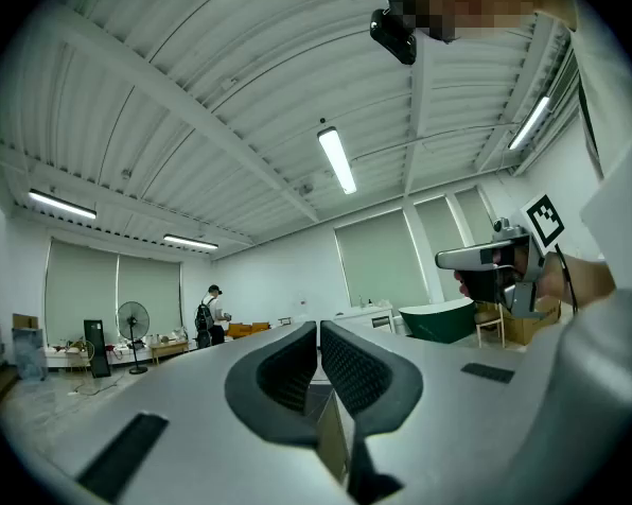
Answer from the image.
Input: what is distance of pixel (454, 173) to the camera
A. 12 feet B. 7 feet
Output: B
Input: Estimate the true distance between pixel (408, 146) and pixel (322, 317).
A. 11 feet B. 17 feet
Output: A
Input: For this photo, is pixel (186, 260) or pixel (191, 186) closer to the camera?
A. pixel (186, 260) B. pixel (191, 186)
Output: B
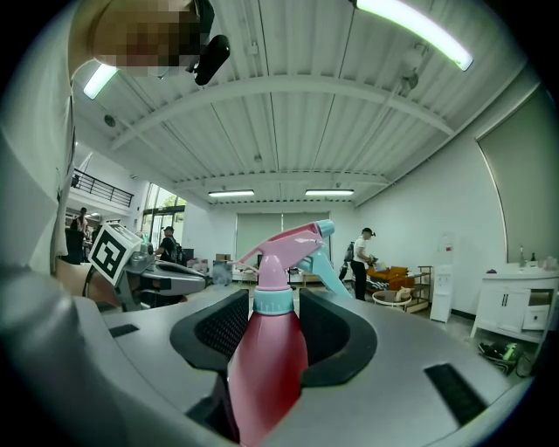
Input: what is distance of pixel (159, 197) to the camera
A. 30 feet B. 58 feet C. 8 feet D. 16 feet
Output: D
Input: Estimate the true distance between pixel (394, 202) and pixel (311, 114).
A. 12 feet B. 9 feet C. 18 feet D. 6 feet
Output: B
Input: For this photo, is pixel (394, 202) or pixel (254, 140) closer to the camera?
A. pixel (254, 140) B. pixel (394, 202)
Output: A
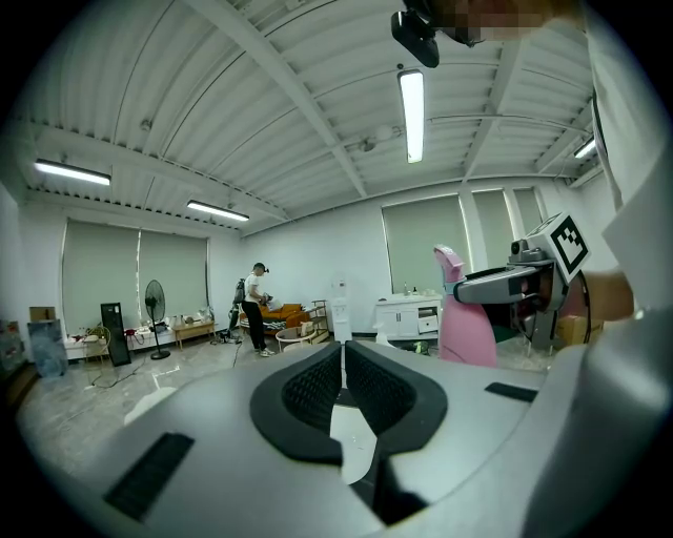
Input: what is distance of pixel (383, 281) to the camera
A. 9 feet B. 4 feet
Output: A
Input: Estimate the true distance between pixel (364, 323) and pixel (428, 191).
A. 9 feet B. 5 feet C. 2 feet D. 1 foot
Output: A
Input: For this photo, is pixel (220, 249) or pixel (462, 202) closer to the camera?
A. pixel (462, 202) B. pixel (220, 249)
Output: A
